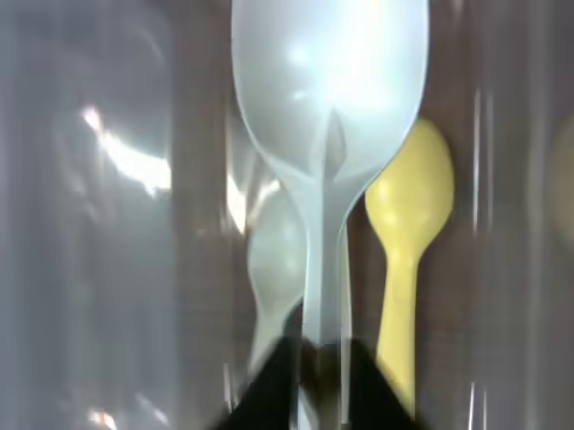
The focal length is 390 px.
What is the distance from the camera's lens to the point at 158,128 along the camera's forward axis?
0.666 ft

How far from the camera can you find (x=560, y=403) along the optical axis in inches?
5.73

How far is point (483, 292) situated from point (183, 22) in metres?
0.189

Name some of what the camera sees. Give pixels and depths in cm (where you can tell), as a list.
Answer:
- yellow spoon [411,204]: 14.8 cm
- white spoon [331,83]

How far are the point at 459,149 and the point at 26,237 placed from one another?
24.0 centimetres

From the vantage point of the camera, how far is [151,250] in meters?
0.208

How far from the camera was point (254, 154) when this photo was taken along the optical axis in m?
0.185

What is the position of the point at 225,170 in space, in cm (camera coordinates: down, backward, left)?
(-2.2, -19.1, 2.9)

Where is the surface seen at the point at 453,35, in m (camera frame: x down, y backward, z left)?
(-0.074, -0.154, -0.069)

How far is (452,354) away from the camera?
0.521 feet

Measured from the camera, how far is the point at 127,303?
0.703 ft

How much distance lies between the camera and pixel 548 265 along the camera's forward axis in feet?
0.476

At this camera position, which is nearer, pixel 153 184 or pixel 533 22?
pixel 533 22

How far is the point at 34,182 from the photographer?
234mm

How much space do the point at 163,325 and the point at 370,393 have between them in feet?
0.541

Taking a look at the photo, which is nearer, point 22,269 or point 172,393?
point 172,393

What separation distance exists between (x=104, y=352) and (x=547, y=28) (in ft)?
0.861
